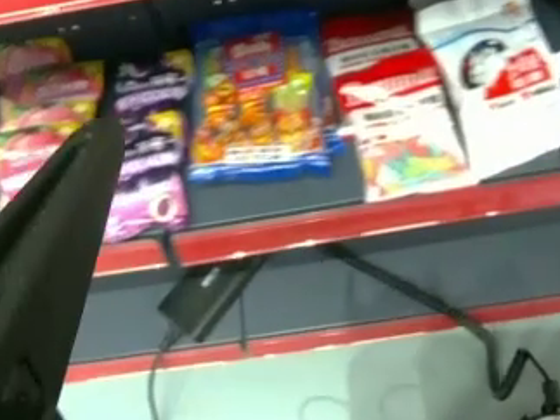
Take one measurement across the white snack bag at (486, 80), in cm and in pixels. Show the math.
Physical size ≈ 12.4 cm
Edge pixels: (451, 94), (551, 55)
Size in the image = √((551 − 451)² + (94 − 55)²) = 107 px
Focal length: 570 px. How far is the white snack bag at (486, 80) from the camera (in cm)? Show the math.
Depth = focal length × physical size / size in the image = 570 × 12.4 / 107 = 66.1 cm
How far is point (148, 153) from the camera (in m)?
0.690
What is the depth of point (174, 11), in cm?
73.3
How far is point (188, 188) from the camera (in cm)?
67.1
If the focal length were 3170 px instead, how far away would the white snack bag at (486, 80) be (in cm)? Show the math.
Depth = focal length × physical size / size in the image = 3170 × 12.4 / 107 = 367.4 cm
